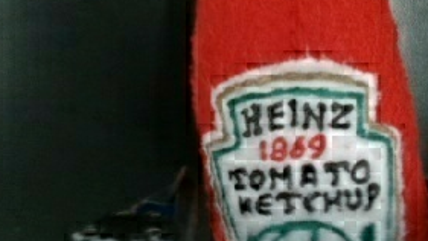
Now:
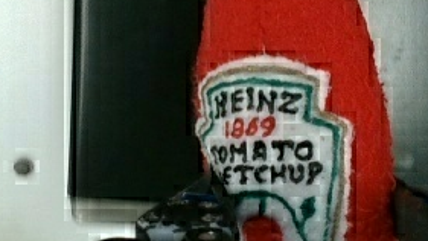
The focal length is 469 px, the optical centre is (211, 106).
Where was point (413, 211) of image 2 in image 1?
on the gripper
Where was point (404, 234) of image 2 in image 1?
on the gripper
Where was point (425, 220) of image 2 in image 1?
on the gripper
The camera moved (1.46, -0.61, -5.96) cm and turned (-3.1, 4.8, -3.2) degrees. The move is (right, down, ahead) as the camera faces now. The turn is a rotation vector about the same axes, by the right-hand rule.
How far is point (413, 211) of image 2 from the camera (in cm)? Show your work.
Same point in image 1: it moves with the camera, so can't triangulate
Estimated depth ≈ 14.4 cm
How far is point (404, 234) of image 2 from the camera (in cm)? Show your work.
Same point in image 1: it moves with the camera, so can't triangulate
Estimated depth ≈ 15.0 cm
